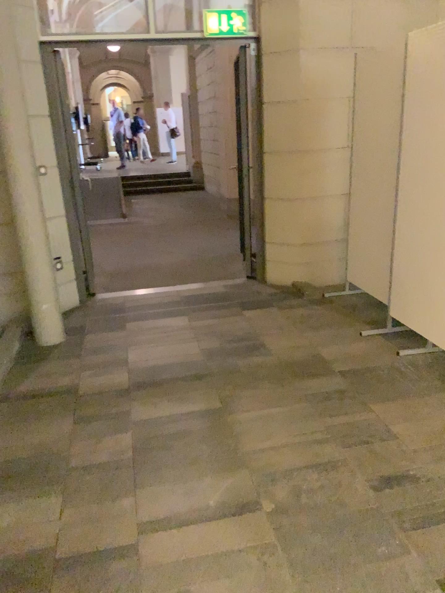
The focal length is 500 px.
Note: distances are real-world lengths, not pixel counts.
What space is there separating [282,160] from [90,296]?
2.14 meters

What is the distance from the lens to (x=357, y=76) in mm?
3844

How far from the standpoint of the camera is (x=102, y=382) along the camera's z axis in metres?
3.05

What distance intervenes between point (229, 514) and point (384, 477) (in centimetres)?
69

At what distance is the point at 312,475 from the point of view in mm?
2154

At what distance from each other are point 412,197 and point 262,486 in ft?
6.50

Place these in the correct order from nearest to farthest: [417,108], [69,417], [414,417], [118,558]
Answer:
[118,558] → [414,417] → [69,417] → [417,108]

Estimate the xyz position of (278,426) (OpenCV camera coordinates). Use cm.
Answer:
(29, 69, 252)

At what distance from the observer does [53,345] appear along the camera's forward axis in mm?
3598

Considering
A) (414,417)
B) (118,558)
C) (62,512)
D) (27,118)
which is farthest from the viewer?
(27,118)

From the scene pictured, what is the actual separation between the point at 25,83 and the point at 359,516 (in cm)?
364

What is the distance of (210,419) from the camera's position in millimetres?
2613

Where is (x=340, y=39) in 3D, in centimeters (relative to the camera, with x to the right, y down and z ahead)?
(97, -204, 404)

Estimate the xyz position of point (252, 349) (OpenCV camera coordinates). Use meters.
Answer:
(0.21, 0.41, 3.39)

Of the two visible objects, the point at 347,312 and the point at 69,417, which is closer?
the point at 69,417

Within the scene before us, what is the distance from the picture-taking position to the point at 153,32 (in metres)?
4.14

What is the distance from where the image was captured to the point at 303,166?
432 centimetres

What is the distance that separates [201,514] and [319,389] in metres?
1.13

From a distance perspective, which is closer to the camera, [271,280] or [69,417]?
[69,417]

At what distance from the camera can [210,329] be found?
3.77 metres

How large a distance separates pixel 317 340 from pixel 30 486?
2053 millimetres

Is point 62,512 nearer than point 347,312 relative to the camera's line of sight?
Yes

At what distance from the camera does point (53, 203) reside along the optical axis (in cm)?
409
